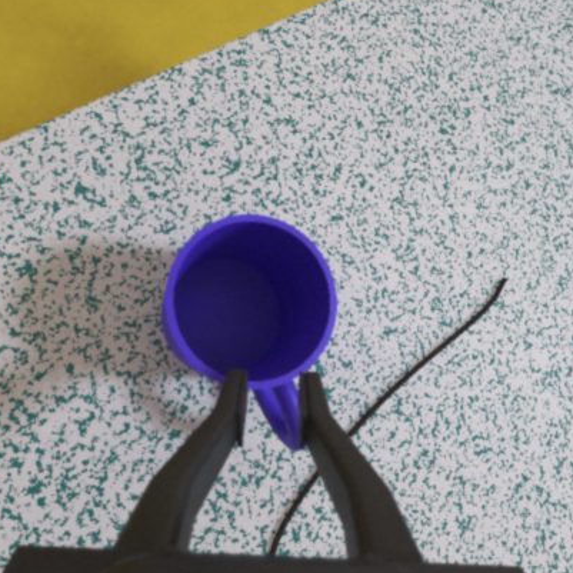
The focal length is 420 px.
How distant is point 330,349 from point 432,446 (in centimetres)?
9.0

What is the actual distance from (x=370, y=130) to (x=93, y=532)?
286mm

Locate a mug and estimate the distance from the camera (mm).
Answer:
(252, 309), 242 mm

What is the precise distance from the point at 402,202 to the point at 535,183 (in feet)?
0.385

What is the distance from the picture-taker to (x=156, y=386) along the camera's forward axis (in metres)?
0.224

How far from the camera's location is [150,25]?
3.308ft

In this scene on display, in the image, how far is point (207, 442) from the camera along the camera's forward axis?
0.109m

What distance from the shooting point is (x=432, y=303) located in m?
0.284

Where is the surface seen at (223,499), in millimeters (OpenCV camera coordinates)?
(-34, 115, 226)

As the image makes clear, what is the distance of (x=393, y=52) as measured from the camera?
1.001 feet

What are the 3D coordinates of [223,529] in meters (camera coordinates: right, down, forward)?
(-0.034, 0.130, 0.223)

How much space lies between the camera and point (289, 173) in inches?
10.48

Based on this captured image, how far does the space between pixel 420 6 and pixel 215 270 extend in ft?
0.834

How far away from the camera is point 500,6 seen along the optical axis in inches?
13.53

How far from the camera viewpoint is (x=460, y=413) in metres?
0.278

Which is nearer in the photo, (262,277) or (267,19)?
(262,277)
